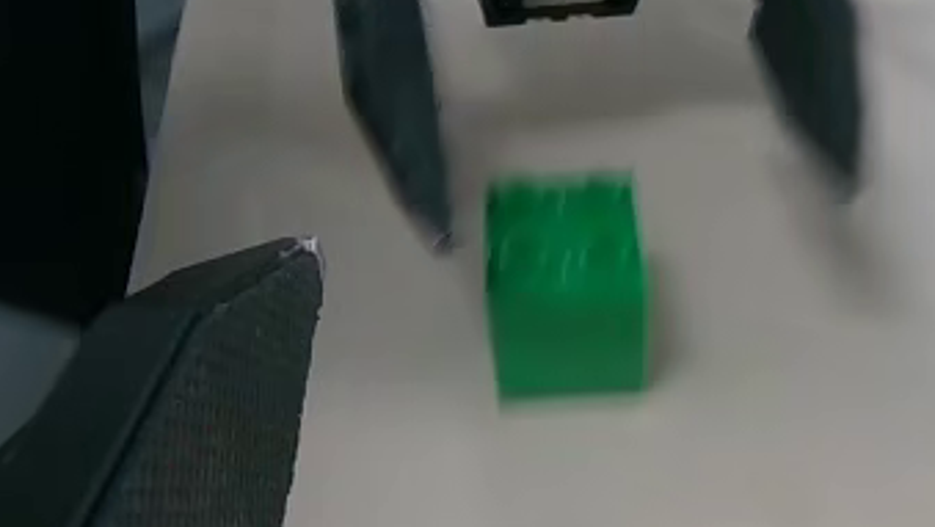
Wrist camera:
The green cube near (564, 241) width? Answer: 2.9 cm
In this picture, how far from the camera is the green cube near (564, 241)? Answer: 20.4 cm
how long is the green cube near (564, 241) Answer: 4.3 cm
